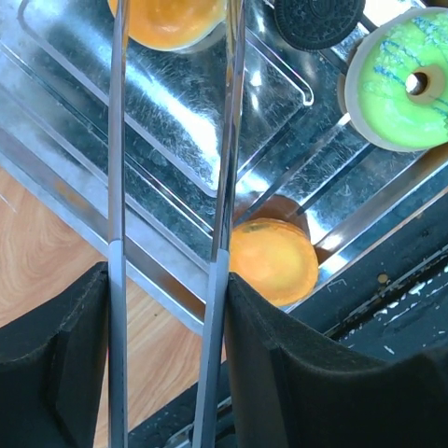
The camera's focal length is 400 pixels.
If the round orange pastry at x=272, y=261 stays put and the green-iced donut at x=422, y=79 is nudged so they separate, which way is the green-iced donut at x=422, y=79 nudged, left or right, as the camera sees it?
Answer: Right
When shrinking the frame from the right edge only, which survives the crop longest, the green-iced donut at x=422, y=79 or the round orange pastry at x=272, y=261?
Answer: The round orange pastry
